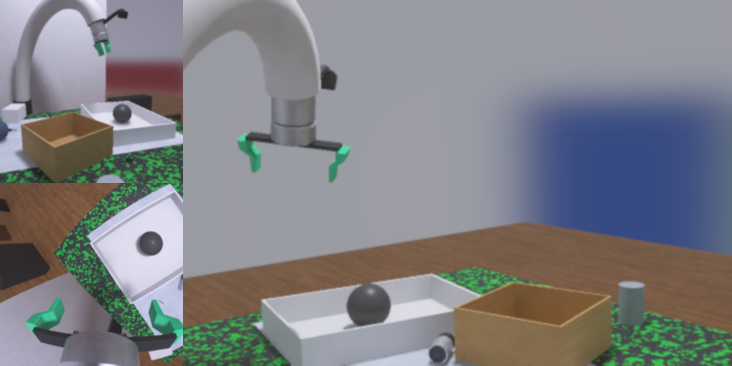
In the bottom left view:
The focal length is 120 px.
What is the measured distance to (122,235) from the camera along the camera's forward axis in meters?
0.329

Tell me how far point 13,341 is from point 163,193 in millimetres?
689

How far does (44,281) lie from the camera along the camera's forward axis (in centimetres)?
160.7

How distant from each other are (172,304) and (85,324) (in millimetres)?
472

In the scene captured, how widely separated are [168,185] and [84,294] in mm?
794

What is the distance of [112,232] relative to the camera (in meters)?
0.335

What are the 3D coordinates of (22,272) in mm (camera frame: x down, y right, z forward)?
(-23, -719, 1093)

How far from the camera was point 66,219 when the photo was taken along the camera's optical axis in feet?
4.315

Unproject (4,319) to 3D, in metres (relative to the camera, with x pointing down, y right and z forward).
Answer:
(0.160, -0.328, 0.339)

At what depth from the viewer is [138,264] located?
13.05 inches

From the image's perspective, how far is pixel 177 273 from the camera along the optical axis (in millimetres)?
270

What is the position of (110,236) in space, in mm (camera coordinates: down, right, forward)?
(-114, 55, 342)

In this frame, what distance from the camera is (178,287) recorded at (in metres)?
0.303

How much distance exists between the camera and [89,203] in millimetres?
1187

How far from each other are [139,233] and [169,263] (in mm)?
129

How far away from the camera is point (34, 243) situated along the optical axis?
1.544 m
